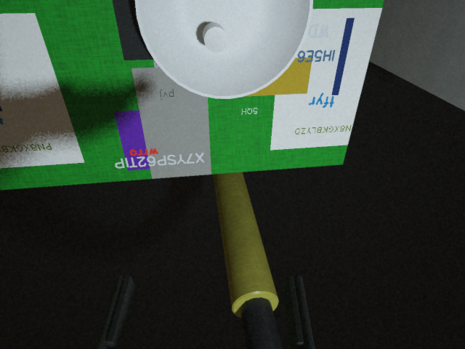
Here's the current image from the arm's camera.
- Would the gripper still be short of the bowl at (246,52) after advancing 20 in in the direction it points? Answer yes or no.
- No.
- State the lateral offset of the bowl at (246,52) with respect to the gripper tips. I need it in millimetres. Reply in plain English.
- The off-center distance of the bowl at (246,52) from the gripper centerline is 22 mm to the right.
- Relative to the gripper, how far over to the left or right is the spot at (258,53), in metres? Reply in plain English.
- The TCP must translate sideways to align with the spot at (258,53), by 0.034 m to the right.
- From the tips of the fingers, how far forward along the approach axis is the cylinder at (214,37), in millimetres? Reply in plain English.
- The gripper's remaining advance to be level with the cylinder at (214,37) is 236 mm.
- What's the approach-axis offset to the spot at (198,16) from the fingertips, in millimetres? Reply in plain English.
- To be level with the spot at (198,16), the gripper must still advance 262 mm.
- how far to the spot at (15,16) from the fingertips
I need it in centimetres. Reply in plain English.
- The Euclidean distance from the gripper fingertips to the spot at (15,16) is 31.2 cm.
